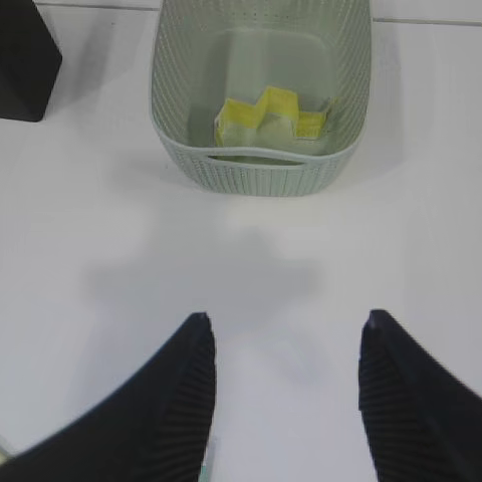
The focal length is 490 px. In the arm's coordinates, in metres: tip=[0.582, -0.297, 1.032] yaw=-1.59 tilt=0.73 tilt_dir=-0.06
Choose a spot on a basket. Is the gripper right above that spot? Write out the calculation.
Basket: at (259, 171)
Going straight down, the gripper lands at: (265, 360)
Error right in the picture ≈ -0.006 m
Error up in the picture ≈ 0.124 m
Picture right, in the arm's axes = (cos(yaw), sin(yaw)) = (cos(-1.59), sin(-1.59)) = (-0.019, -1.000)
Picture up, in the arm's axes = (-sin(yaw), cos(yaw)) = (1.000, -0.019)
Move = error right × picture right + error up × picture up = -0.006 × (-0.019, -1.000) + 0.124 × (1.000, -0.019) = (0.124, 0.004) m
Target = tip + move = (0.582, -0.297) + (0.124, 0.004) = (0.706, -0.293) m
Length of the move = √(0.124² + 0.004²) = 0.124 m
Lined up (within 0.02 m)? 0.124 ≥ 0.02, so no
